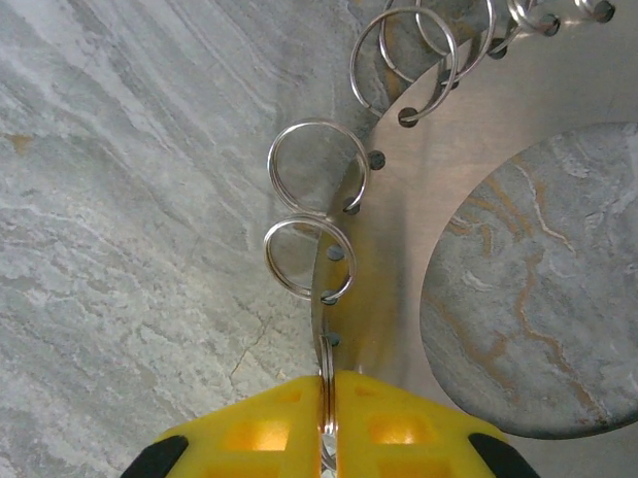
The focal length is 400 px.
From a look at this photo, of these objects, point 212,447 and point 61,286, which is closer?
point 212,447

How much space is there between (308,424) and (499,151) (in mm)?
72

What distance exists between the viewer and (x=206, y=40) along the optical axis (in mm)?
86

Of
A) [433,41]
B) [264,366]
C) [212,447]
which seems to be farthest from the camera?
[264,366]

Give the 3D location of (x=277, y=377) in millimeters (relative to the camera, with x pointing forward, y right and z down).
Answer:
(109, -11, 37)

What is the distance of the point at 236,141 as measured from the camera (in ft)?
0.302

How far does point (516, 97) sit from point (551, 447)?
9.8 centimetres

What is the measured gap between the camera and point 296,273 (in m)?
0.101

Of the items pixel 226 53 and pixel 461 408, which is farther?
pixel 461 408

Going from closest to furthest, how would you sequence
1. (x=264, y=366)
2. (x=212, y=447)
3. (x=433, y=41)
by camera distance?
(x=212, y=447)
(x=433, y=41)
(x=264, y=366)

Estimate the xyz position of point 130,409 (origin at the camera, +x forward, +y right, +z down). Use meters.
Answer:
(0.111, -0.052, 0.047)

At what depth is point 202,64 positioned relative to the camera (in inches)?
3.45

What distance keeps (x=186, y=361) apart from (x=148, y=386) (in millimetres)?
13

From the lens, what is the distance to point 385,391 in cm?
7.9

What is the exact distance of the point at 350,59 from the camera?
0.088m

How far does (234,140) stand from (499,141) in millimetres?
60

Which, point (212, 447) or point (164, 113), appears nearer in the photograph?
point (212, 447)

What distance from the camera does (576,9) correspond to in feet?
0.270

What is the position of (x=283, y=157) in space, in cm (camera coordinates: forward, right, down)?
(9.3, -0.8, -1.9)

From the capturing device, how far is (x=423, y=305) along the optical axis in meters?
0.103

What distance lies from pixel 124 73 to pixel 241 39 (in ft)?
0.088

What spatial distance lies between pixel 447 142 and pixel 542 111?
22 mm

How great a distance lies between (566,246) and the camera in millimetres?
100
